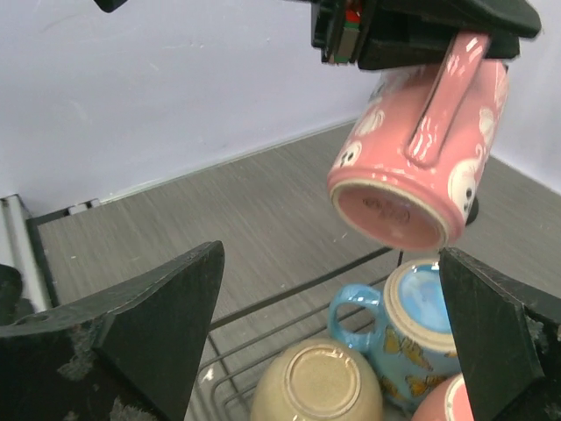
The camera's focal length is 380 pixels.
To make 'the blue mug at (407, 346) is ___ the camera than the speckled pink mug at (404, 174)' true, which would you put in the blank, farther from or closer to? Format: JSON
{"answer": "farther from"}

If the blue mug at (407, 346) gets picked up only if it is not closer to the camera than the speckled pink mug at (404, 174), does the blue mug at (407, 346) get picked up? Format: JSON
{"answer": "yes"}

